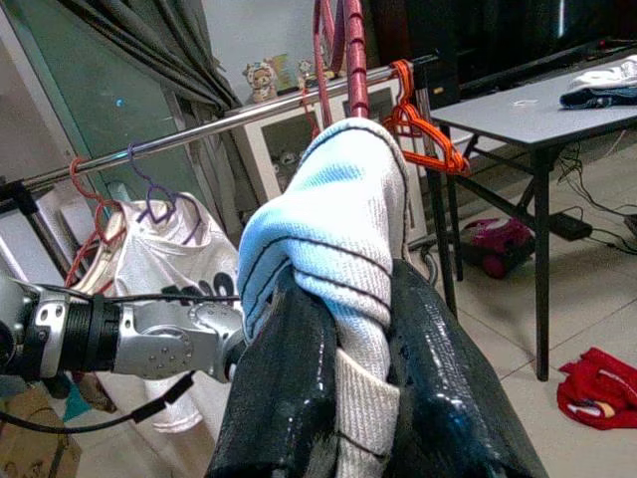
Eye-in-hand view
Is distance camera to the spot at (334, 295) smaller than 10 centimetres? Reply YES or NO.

YES

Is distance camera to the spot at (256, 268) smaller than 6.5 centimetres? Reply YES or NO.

NO

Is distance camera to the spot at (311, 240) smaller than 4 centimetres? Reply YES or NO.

NO

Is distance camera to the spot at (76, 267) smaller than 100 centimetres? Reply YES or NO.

YES

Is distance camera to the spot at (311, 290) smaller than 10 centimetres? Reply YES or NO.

YES

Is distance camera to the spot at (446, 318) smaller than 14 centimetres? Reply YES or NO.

YES

